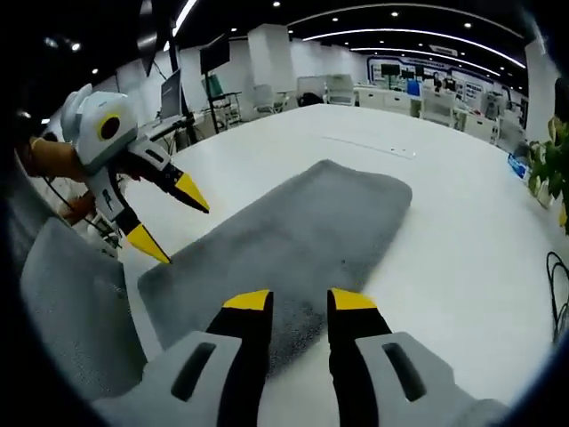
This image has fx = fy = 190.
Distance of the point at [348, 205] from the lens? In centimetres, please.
About 26.1 cm from the camera.
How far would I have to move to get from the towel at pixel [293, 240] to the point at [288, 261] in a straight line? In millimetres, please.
Roughly 32 mm in a straight line.
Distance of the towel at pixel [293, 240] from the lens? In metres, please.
Estimated at 0.223 m.
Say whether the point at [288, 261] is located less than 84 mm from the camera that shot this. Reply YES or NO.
NO
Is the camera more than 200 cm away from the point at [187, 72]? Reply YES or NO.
YES
